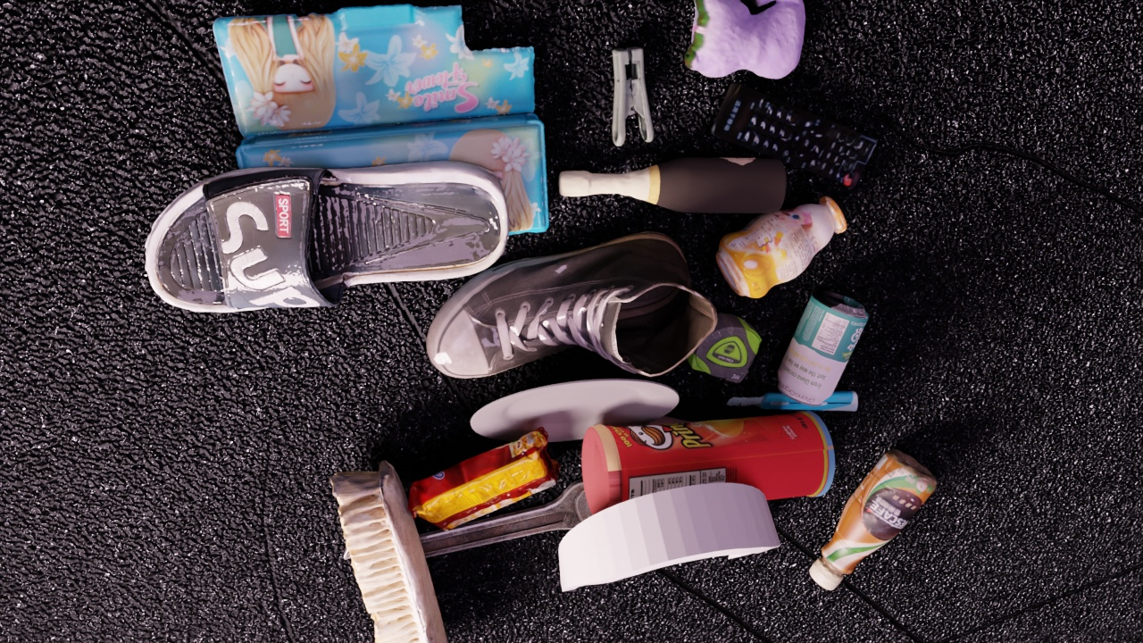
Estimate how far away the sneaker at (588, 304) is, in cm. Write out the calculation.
Opposite edges: (436, 313), (716, 311)
True size across the line of sight ≈ 22.9 cm
Size in the image = √((716 − 436)² + (313 − 311)²) = 280 px
Focal length ≈ 820 px
Depth = focal length × true size / size in the image = 820 × 22.9 / 280 = 67.1 cm
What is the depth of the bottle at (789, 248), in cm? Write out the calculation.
Opposite edges: (724, 277), (842, 211)
True size across the line of sight ≈ 11.7 cm
Size in the image = √((842 − 724)² + (277 − 211)²) = 135 px
Depth = focal length × true size / size in the image = 820 × 11.7 / 135 = 71.1 cm
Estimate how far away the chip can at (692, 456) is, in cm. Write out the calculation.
Opposite edges: (580, 470), (834, 453)
True size across the line of sight ≈ 23.1 cm
Size in the image = √((834 − 580)² + (470 − 453)²) = 255 px
Depth = focal length × true size / size in the image = 820 × 23.1 / 255 = 74.3 cm
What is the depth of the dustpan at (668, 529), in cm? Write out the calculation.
Opposite edges: (557, 552), (770, 510)
True size across the line of sight ≈ 19.6 cm
Size in the image = √((770 − 557)² + (552 − 510)²) = 217 px
Depth = focal length × true size / size in the image = 820 × 19.6 / 217 = 74.1 cm
